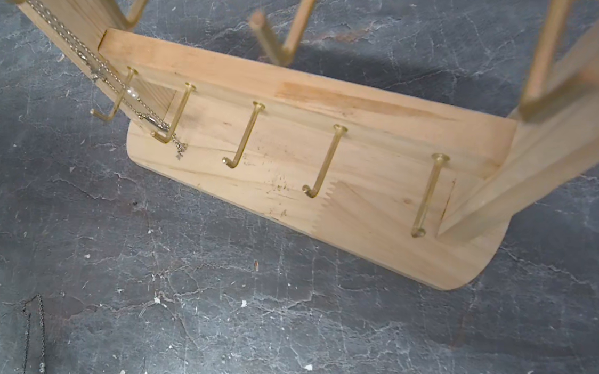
(1) Find which of pixel (436, 157) and pixel (37, 269) lies farther from the camera. Tell me briefly.
Solution: Pixel (37, 269), by depth.
(2) Tell me the distance from the camera to pixel (368, 314). Tell me briefly.
Solution: About 22.8cm from the camera.
(3) If I drew a straight line from pixel (435, 302) to pixel (10, 341), how long would it be? Tell me briefly.
Solution: Estimated: 31.4cm.
(4) Find the depth of pixel (553, 180). Tell me briefly.
Solution: Roughly 13.1cm from the viewpoint.
(5) Pixel (268, 334) — depth? Tell me briefly.
Solution: Somewhere near 22.8cm.
(6) Quick one: depth of pixel (10, 341)? Tell me briefly.
Solution: That's 23.9cm.
(7) What is the direct line distance between pixel (436, 157) and pixel (553, 180)? Tell me briefly.
Solution: Close to 4.2cm.
(8) Find the depth of pixel (435, 302). Tell me briefly.
Solution: The depth is 22.7cm.
